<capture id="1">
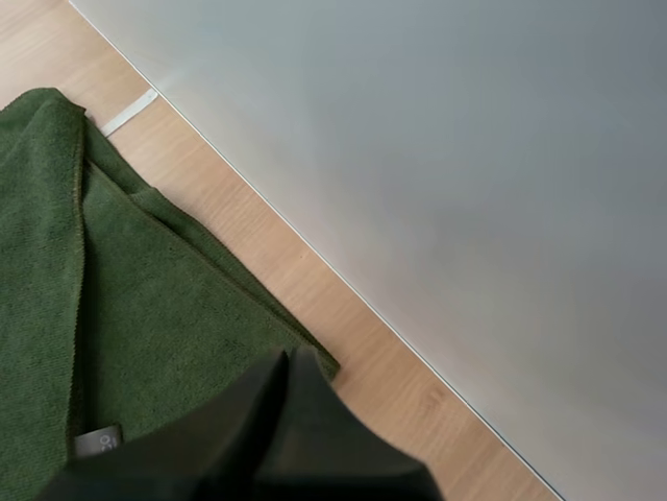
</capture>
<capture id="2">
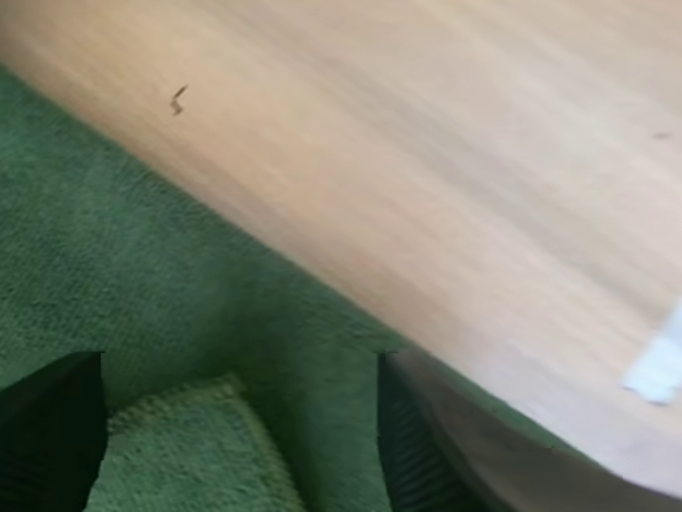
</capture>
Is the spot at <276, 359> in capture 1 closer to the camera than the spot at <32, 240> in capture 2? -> yes
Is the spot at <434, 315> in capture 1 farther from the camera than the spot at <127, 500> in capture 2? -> yes
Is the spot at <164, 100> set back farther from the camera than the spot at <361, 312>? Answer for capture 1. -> yes
